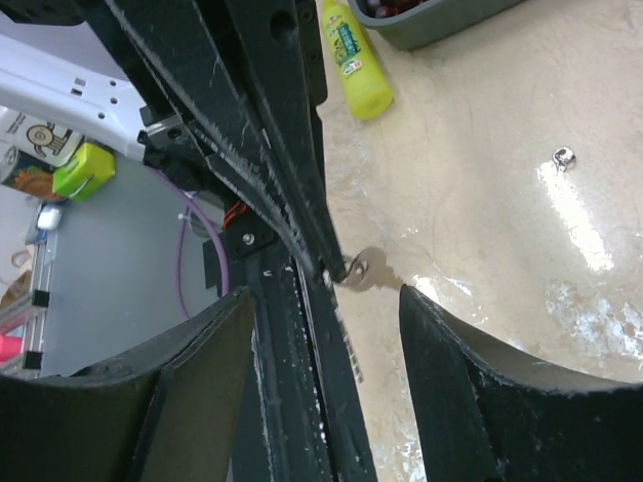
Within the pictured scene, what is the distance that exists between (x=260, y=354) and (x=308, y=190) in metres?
0.333

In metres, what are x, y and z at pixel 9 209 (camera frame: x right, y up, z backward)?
(-1.735, 0.174, -2.249)

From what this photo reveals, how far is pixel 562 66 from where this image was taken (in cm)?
35.0

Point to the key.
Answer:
(366, 269)

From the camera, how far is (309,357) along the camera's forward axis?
395mm

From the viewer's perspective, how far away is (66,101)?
0.359m

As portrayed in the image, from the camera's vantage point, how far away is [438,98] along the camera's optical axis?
16.12 inches

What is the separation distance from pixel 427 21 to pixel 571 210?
0.227m

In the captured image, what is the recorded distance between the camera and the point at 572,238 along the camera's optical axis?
304 mm

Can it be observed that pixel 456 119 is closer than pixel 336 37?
Yes

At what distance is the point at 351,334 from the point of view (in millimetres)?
382

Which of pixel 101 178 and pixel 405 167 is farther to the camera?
pixel 101 178

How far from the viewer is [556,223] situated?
1.030ft

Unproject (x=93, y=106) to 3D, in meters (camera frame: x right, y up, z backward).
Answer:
(-0.207, 0.123, -0.368)

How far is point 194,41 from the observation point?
10.9 centimetres

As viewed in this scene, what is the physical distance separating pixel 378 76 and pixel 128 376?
1.379 feet

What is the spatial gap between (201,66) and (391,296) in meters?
0.295
